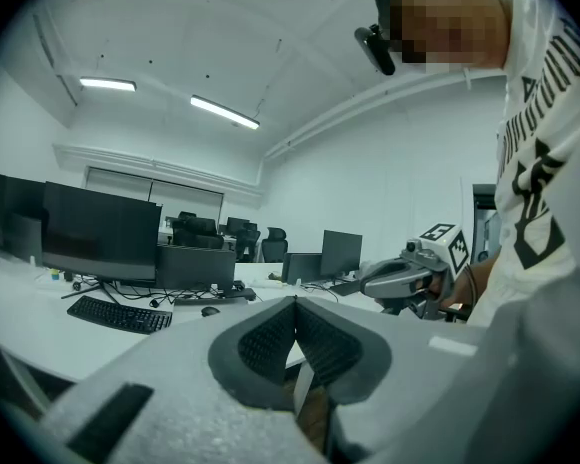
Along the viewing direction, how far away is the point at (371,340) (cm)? approximately 4.9 cm
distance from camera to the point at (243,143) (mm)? approximately 3308 mm
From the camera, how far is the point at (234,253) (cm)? approximately 86.5 cm
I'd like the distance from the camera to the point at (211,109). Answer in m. approximately 1.809 m
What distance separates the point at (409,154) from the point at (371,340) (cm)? approximately 205.3 cm
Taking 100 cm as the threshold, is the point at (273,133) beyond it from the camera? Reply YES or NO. YES
